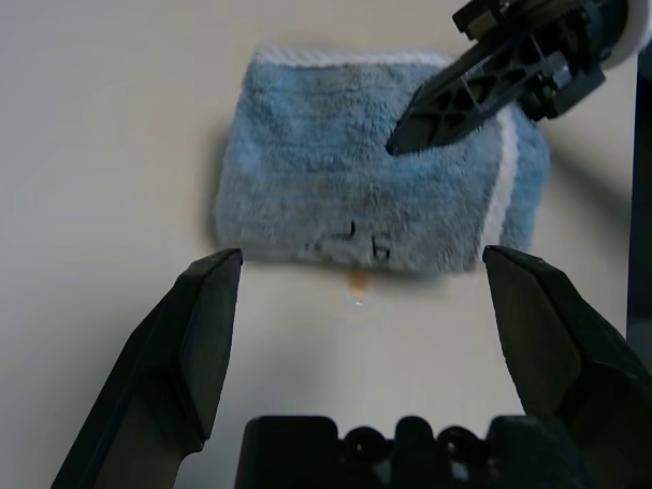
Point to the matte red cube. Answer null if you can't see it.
null
Find the distance between the spot at (422, 178) and the camera. Measure in centimetres.
Roughly 21.7 centimeters.
Let me know the depth of the rag at (364, 190). Measure in centimetres. Answer null if you can't see it.
Roughly 22.0 centimeters.
